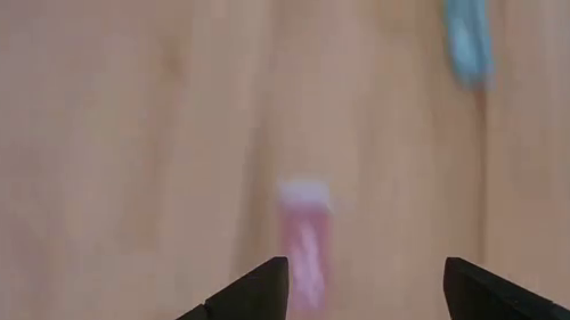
In this photo, which edge of the teal vial at <467, 42> faces toward the pink vial at <306, 246>: right or left?
Left.
Does nudging the pink vial at <306, 246> toward the right edge of the picture mean closing in on the teal vial at <467, 42> sideways?
Yes.
